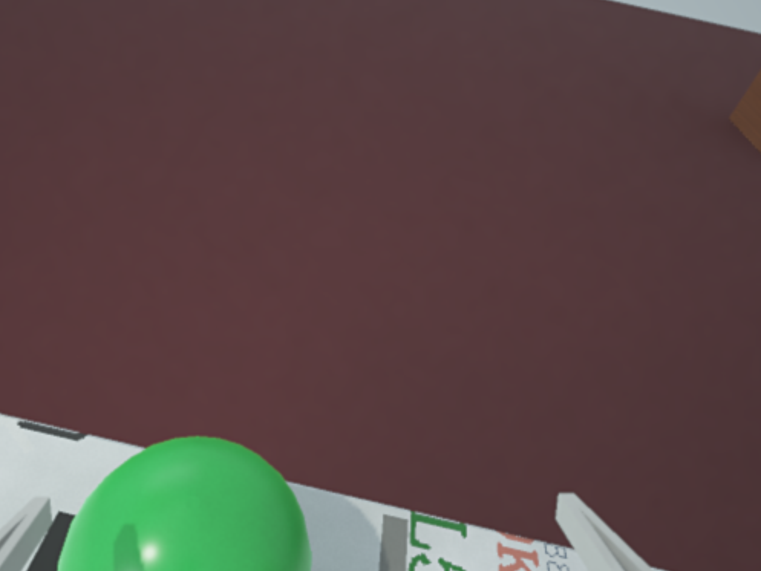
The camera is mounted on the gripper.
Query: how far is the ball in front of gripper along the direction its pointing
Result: 0.012m.
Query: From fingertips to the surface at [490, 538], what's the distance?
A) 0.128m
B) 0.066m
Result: A)
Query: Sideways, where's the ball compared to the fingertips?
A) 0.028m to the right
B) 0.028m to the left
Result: B)
